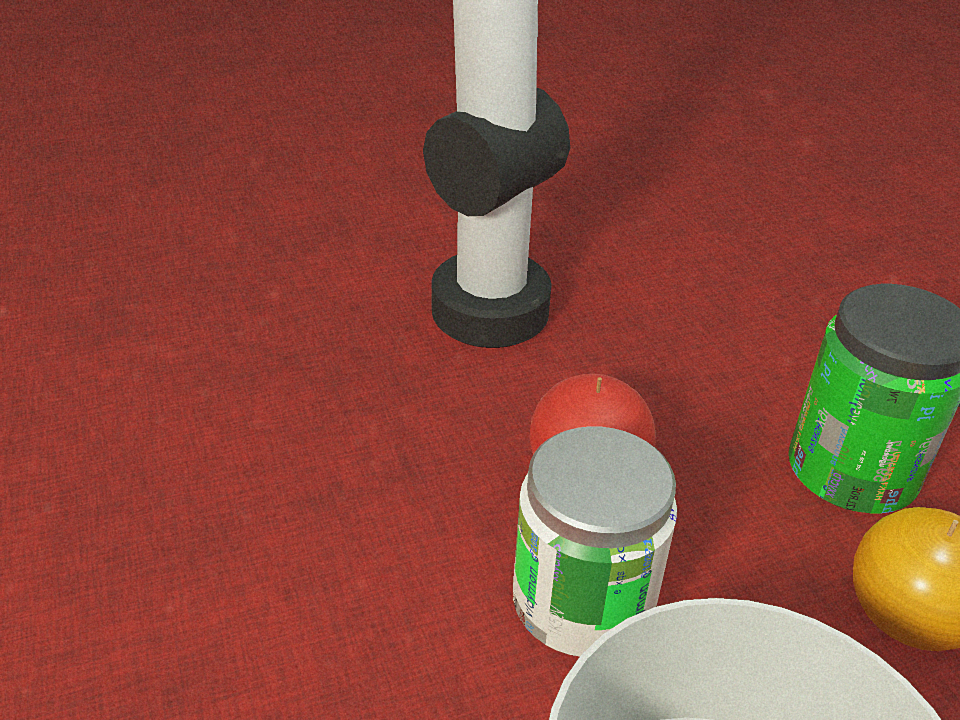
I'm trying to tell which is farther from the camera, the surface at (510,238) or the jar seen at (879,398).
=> The surface at (510,238).
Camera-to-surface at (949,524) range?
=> 21 inches.
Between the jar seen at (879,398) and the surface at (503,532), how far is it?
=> 9 inches.
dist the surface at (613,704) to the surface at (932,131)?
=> 33 inches.
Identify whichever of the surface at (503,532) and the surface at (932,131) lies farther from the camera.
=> The surface at (932,131).
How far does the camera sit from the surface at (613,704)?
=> 19 inches.
